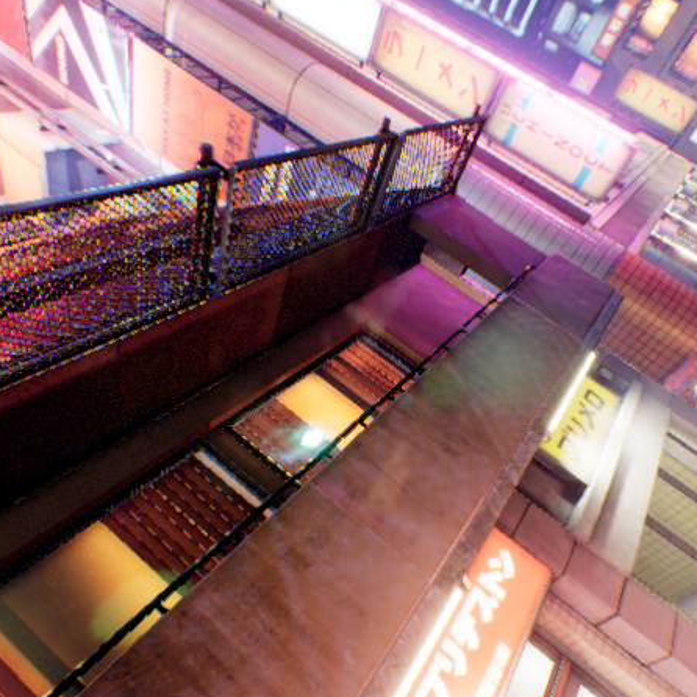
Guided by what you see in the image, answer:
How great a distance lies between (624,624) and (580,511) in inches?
44.9

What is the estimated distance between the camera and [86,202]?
3.13 meters

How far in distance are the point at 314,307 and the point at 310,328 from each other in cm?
32

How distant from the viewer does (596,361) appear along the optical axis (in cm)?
756

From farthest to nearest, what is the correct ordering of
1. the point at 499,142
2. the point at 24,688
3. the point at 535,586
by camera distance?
the point at 499,142 > the point at 535,586 > the point at 24,688

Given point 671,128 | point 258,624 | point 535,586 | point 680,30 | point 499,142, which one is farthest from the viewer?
point 680,30

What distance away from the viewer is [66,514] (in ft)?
13.4

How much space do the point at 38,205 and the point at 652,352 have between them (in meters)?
11.5

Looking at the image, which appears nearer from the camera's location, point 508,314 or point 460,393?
point 460,393

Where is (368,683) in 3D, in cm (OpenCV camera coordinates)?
(11, 185, 254)

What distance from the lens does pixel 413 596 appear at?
9.72ft

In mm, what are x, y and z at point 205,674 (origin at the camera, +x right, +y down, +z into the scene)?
(-714, 1641, 2377)

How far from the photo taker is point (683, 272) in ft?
42.6

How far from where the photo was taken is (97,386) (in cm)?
414

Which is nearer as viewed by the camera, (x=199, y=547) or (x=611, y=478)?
(x=199, y=547)

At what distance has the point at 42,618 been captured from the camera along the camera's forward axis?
4.03 meters

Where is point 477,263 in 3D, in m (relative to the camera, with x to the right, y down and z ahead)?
(1.84, -1.14, 7.12)

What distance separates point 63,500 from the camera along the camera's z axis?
4174 mm

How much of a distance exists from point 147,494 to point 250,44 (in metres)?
13.1

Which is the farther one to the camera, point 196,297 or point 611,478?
point 611,478

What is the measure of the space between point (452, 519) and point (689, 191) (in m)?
18.5

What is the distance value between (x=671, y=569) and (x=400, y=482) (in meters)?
7.51

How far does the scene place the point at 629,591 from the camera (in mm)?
4532
